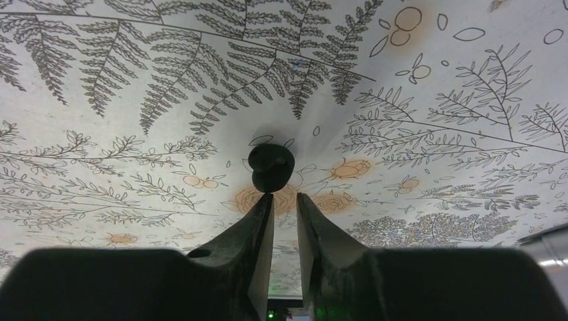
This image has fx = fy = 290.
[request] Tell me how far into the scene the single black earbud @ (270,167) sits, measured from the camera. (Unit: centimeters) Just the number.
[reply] 14.0
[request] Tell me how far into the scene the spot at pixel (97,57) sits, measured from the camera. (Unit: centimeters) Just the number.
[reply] 9.6
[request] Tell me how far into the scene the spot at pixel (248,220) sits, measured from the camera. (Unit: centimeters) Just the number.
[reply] 10.4
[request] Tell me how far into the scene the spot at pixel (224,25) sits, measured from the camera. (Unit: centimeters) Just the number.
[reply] 9.1
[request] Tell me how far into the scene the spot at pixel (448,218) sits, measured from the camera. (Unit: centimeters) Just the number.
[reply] 22.4
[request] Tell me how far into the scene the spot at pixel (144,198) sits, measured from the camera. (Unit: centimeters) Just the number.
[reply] 17.0
